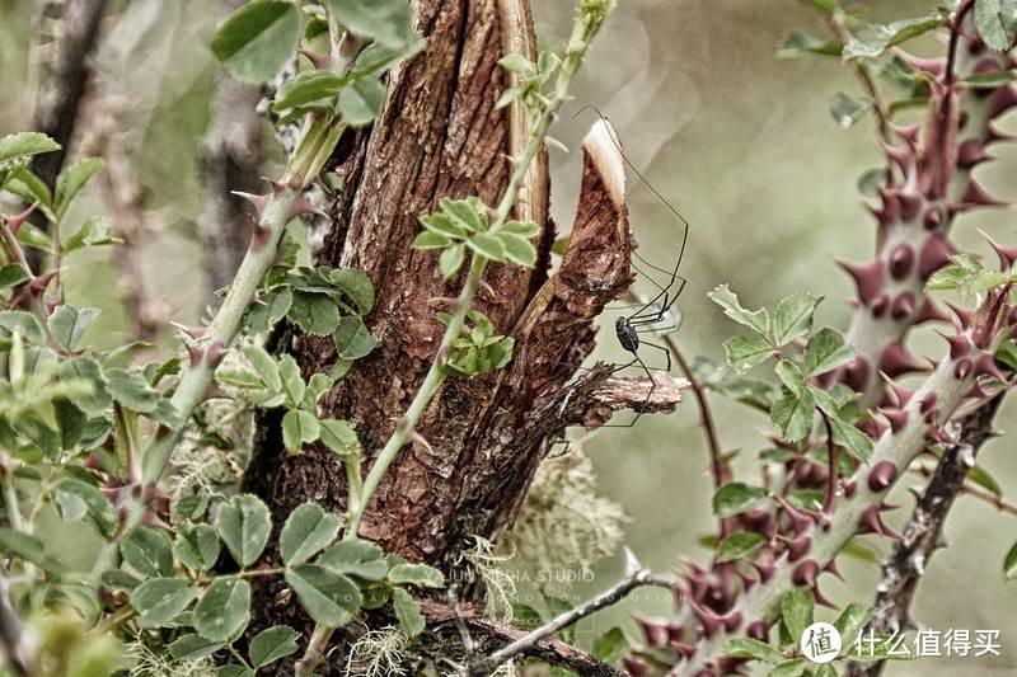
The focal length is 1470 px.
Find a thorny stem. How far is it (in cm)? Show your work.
Position in the image: (219, 335)
Endpoints: (101, 572), (337, 122)
Span in the image = sqrt((337 - 101)**2 + (572 - 122)**2) = 508 px
True span ~ 9.5 cm
Distance = focal length * true span / span in the image = 1470 * 9.5 / 508 = 27.5 cm
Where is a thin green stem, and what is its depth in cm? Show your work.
Position in the image: (469, 283)
Endpoints: (347, 539), (584, 24)
Span in the image = sqrt((584 - 347)**2 + (539 - 24)**2) = 567 px
True span ~ 10.5 cm
Distance = focal length * true span / span in the image = 1470 * 10.5 / 567 = 27.2 cm
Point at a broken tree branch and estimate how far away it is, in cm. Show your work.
Position in the image: (566, 621)
Endpoints: (467, 675), (652, 576)
Span in the image = sqrt((652 - 467)**2 + (675 - 576)**2) = 210 px
True span ~ 4.0 cm
Distance = focal length * true span / span in the image = 1470 * 4.0 / 210 = 28.0 cm
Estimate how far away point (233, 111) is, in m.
0.385
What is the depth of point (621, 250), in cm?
27.6
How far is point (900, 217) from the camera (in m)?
0.348
